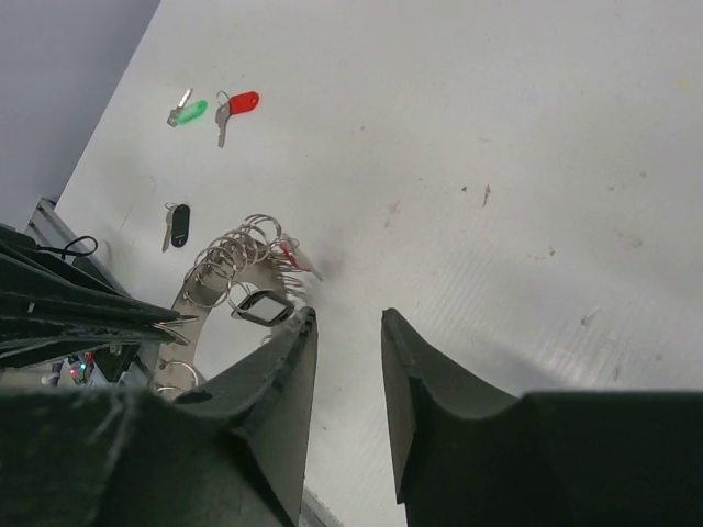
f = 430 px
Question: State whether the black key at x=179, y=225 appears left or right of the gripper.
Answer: left

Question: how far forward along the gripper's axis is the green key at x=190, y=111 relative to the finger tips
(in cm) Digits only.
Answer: 37.5

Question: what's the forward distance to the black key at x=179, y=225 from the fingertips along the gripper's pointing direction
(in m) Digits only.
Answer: 0.236

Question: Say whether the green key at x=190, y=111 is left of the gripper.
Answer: Yes.

